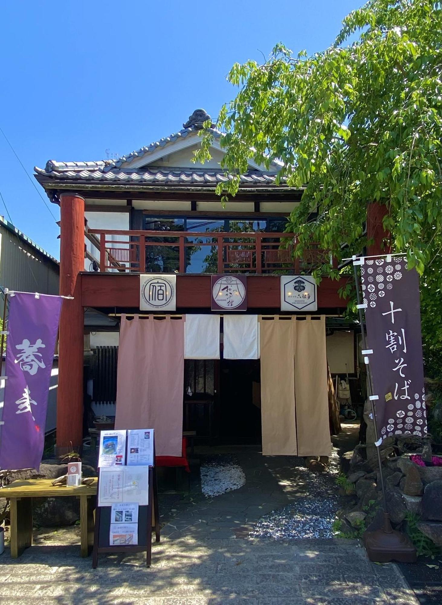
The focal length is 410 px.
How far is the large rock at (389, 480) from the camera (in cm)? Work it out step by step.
Edge pixels: (377, 482), (402, 475)
Actual size ≈ 36.1 cm
Apparent size = √((402 - 377)² + (482 - 475)²) = 26 px
Depth = focal length × actual size / apparent size = 410 × 36.1 / 26 = 569.3 cm
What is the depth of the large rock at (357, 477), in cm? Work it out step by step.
Edge pixels: (348, 482), (363, 471)
Actual size ≈ 29.7 cm
Apparent size = √((363 - 348)² + (482 - 471)²) = 19 px
Depth = focal length × actual size / apparent size = 410 × 29.7 / 19 = 640.9 cm
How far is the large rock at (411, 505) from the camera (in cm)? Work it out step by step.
Edge pixels: (402, 494), (418, 514)
Actual size ≈ 32.6 cm
Apparent size = √((418 - 402)² + (514 - 494)²) = 26 px
Depth = focal length × actual size / apparent size = 410 × 32.6 / 26 = 514.1 cm
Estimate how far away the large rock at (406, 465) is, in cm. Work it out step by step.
Edge pixels: (404, 456), (416, 470)
Actual size ≈ 24.6 cm
Apparent size = √((416 - 404)² + (470 - 456)²) = 18 px
Depth = focal length × actual size / apparent size = 410 × 24.6 / 18 = 560.3 cm
